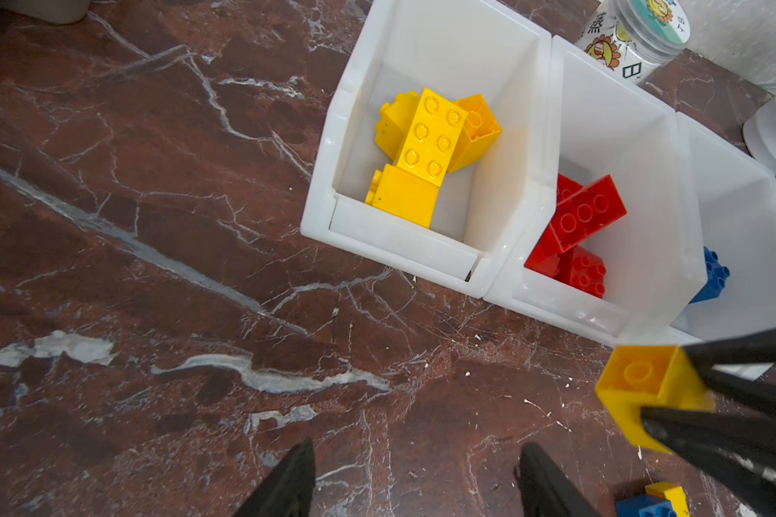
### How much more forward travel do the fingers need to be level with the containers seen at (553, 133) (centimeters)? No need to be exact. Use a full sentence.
In the pointing direction, the distance still to close between the jaws and the containers seen at (553, 133) is 16 cm.

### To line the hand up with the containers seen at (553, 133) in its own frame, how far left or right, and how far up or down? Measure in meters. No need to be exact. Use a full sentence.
To center the containers seen at (553, 133) on the tool axis, the gripper moves 0.09 m to the right and 0.07 m up.

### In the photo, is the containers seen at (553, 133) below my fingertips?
No.

